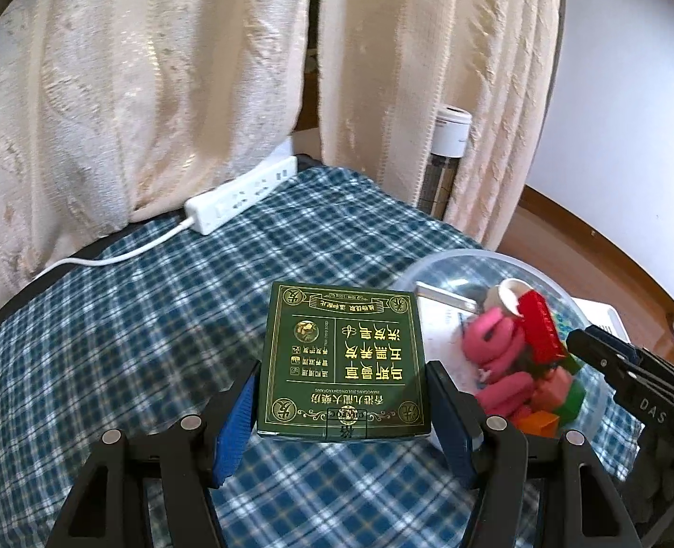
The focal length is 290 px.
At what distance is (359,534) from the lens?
12.7 centimetres

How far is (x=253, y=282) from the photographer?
281 millimetres

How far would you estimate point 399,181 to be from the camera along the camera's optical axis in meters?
0.543

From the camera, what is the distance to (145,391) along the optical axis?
18.9 cm

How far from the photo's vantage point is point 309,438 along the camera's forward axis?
0.295 feet

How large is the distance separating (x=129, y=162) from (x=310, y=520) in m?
0.401

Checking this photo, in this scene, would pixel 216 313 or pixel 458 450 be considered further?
pixel 216 313

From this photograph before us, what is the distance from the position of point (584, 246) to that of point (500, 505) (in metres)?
2.604

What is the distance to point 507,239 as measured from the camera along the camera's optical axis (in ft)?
5.441

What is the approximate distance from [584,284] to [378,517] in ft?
6.741

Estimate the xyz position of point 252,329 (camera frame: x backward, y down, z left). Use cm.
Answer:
(-24.2, 4.7, 7.3)

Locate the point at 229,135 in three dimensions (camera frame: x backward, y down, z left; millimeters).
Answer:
(-296, -161, 125)

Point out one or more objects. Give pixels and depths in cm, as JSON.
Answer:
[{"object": "green box", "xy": [343, 360], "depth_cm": 10.7}]

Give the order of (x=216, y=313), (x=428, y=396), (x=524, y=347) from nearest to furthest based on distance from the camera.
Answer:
(x=428, y=396), (x=524, y=347), (x=216, y=313)

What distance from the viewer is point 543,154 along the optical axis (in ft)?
5.912

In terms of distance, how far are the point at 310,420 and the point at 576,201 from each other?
265.0 centimetres

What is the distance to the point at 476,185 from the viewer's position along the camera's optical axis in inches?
40.71

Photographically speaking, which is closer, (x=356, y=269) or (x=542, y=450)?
(x=542, y=450)
